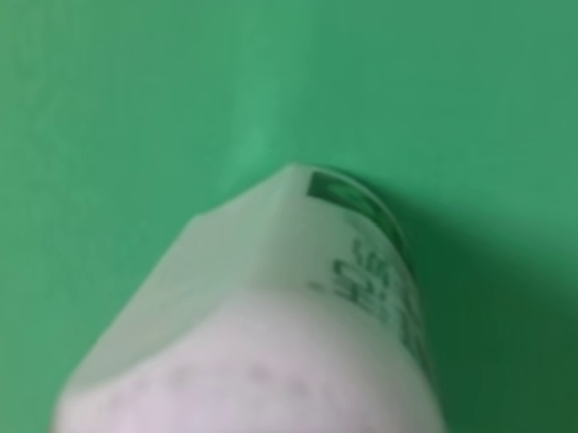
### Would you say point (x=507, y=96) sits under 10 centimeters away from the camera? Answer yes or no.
no

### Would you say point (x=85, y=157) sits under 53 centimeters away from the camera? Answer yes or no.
yes

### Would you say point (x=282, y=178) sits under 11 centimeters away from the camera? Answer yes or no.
no

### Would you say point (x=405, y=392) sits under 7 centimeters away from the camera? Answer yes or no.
no

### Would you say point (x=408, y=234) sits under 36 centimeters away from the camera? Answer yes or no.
yes

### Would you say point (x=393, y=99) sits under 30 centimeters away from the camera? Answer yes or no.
yes

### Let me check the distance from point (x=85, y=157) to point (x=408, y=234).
8.4 centimeters

